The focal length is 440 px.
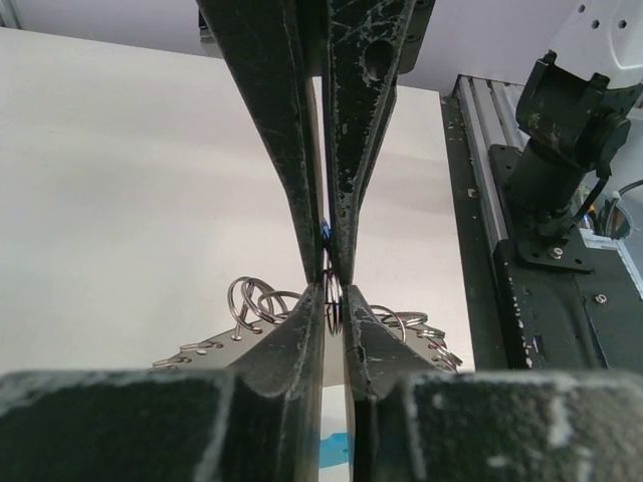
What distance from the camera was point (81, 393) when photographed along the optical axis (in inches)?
1.32

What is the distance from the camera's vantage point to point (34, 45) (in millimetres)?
634

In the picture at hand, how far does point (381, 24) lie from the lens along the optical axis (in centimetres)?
9.7

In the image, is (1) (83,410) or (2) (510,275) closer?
(1) (83,410)

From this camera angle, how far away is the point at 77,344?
0.990ft

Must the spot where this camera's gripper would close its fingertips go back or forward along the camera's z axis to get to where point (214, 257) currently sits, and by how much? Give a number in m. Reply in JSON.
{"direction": "forward", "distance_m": 0.219}

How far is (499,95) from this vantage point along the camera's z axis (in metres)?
0.64

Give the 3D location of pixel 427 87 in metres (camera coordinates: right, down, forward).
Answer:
(0.172, -0.249, 0.698)

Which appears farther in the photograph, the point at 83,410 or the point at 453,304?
the point at 453,304

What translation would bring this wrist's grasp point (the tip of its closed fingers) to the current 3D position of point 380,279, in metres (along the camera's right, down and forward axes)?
(0.046, 0.014, 0.216)

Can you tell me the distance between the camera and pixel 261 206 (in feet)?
1.38

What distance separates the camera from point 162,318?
32.1 centimetres

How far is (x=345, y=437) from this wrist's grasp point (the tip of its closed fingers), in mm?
158

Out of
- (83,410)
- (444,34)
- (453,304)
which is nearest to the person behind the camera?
(83,410)

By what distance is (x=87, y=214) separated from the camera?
0.40m

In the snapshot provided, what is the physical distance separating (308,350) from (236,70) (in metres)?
0.07

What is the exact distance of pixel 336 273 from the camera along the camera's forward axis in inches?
5.64

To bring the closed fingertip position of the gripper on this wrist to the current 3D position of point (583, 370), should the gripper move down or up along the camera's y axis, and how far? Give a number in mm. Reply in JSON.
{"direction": "down", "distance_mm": 78}

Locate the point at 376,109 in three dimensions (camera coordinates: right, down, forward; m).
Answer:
(0.014, -0.034, 0.111)

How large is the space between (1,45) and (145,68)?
0.687 feet

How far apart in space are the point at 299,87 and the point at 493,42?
649mm

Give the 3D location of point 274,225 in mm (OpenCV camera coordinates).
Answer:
(-43, -14, 403)

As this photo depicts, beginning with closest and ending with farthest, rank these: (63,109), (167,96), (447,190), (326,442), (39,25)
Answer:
(326,442), (447,190), (63,109), (167,96), (39,25)

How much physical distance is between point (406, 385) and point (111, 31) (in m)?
0.83

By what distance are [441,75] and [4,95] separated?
23.48 inches

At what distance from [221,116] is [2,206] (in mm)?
245

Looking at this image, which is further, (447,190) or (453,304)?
(447,190)
